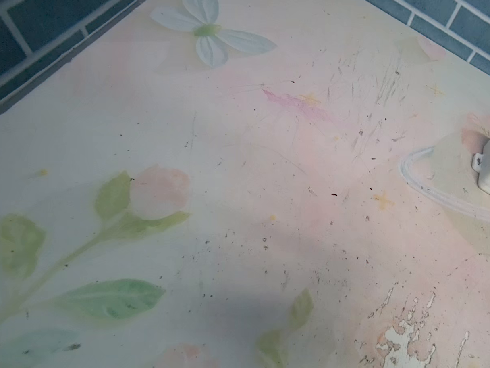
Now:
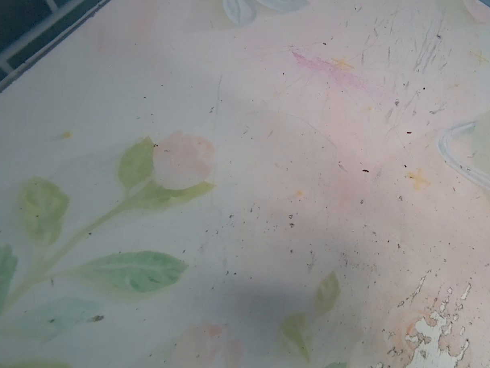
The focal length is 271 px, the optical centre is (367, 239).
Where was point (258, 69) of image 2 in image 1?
[231, 105]
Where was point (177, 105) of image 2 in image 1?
[153, 141]
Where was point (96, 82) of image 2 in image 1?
[73, 122]
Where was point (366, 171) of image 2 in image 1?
[334, 195]
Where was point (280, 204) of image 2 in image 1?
[254, 229]
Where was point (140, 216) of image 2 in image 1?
[117, 247]
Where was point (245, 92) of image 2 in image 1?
[218, 127]
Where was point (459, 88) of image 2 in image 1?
[418, 117]
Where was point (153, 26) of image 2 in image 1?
[129, 69]
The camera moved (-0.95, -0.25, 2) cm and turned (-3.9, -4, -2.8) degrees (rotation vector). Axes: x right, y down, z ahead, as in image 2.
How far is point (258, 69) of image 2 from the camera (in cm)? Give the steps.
In image 1: (231, 105)
Lens distortion: small, but non-square pixels can throw off triangulation
Depth ≈ 24.5 cm
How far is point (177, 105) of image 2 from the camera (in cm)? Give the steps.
In image 1: (153, 141)
Lens distortion: small, but non-square pixels can throw off triangulation
Depth ≈ 21.1 cm
